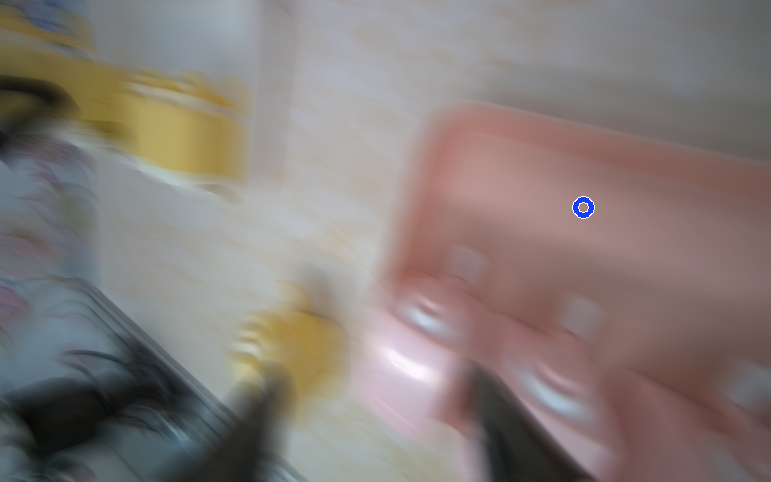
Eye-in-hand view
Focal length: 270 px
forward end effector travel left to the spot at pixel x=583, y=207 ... 9.1 cm
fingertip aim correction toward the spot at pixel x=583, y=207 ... 12.5 cm right / 2.6 cm up
